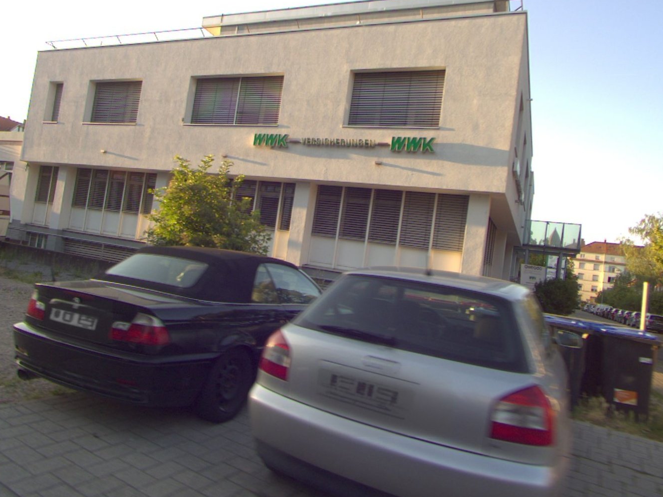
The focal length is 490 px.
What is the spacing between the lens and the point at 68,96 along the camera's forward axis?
20076 mm

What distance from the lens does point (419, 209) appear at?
14869 mm

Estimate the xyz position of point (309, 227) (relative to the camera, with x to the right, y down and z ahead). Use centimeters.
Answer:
(-74, -66, 1604)

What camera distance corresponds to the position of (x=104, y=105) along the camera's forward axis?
19.7 metres

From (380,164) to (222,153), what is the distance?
18.9ft

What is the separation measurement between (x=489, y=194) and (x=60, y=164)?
16943 millimetres

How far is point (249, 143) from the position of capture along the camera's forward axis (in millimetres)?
16410

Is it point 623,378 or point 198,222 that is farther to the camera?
point 198,222

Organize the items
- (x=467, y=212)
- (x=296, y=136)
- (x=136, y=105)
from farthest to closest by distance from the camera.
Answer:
(x=136, y=105) > (x=296, y=136) > (x=467, y=212)

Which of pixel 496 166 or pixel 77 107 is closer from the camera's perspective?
pixel 496 166

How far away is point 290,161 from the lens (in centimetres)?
1574

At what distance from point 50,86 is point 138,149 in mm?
6197

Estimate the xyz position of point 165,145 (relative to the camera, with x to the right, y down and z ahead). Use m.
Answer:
(-6.12, -3.65, 17.81)

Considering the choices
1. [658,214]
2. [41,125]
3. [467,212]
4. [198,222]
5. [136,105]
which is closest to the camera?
[198,222]

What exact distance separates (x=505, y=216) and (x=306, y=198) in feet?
22.5

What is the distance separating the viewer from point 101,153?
19.0 metres

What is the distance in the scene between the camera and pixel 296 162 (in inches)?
617

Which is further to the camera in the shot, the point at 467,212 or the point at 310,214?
the point at 310,214

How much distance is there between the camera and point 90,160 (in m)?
19.3

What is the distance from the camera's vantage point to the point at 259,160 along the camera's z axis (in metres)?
16.2

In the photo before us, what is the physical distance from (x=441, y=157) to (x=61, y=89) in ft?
55.4

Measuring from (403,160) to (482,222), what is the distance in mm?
2805

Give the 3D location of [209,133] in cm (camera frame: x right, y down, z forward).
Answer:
(-430, -390, 1708)
